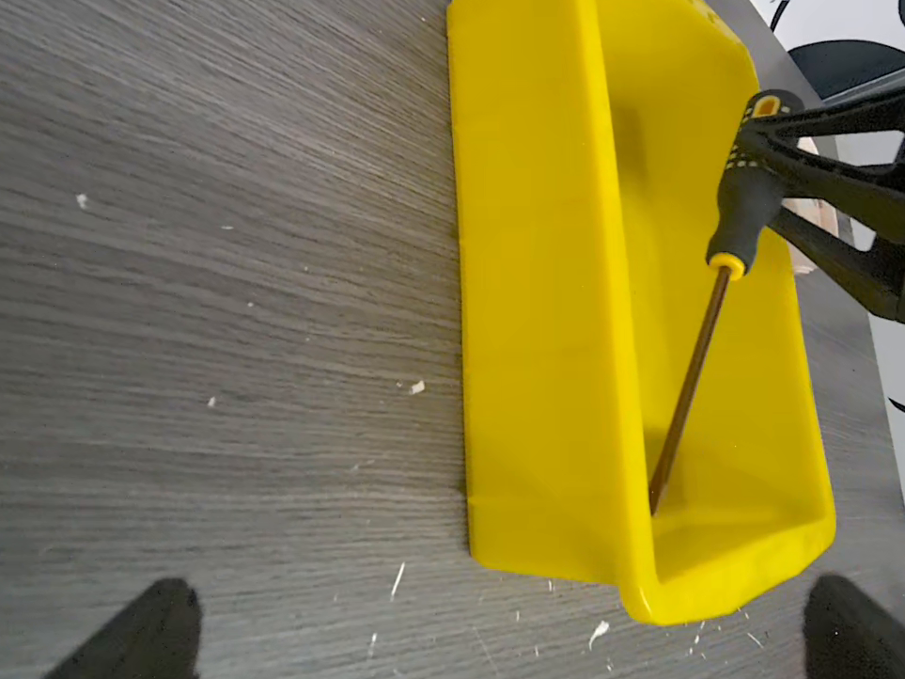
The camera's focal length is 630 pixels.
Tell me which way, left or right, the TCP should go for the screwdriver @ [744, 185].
right
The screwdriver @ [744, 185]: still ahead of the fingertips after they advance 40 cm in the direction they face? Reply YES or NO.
NO
